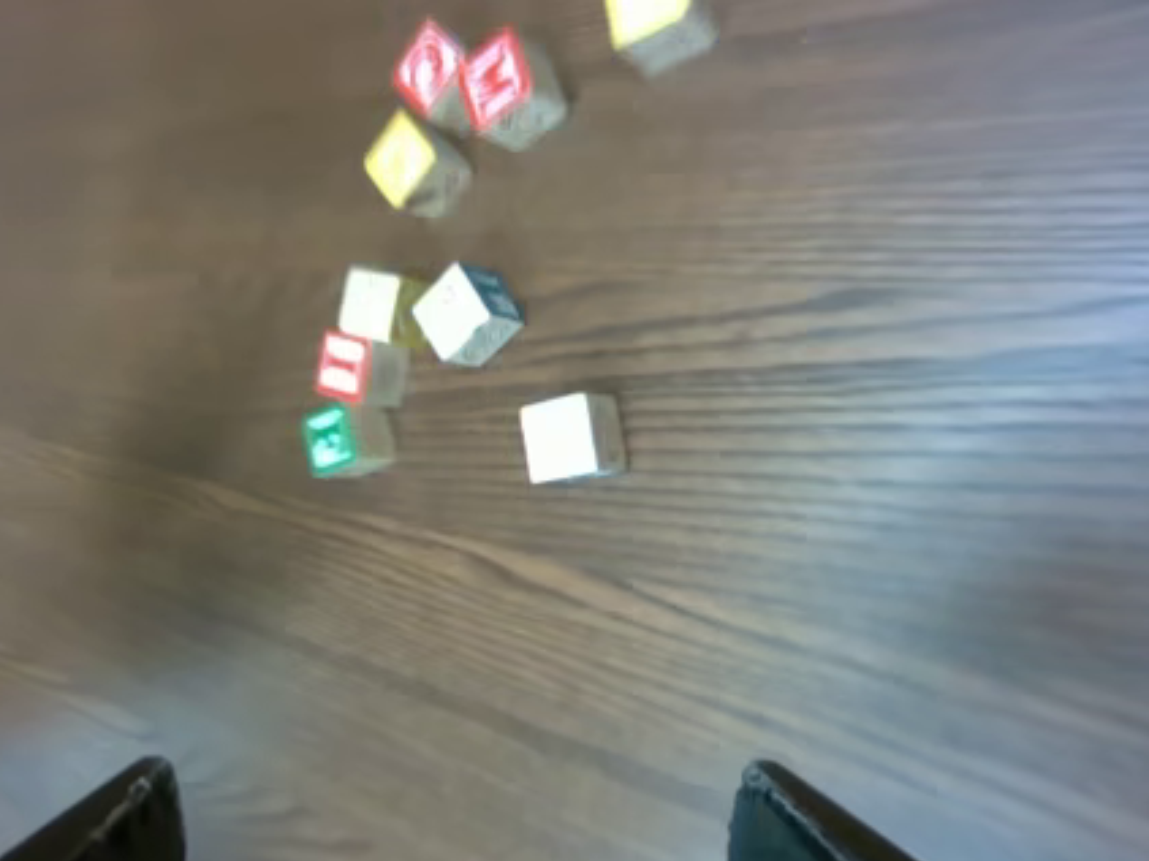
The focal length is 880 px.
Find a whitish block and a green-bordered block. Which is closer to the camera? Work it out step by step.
Whitish block: at (571, 425), depth: about 33.7 cm
Green-bordered block: at (346, 433), depth: about 40.7 cm
Comparison: 33.7 < 40.7
Closer: whitish block
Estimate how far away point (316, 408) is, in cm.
46.1
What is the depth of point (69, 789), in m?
0.61
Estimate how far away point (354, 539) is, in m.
0.45
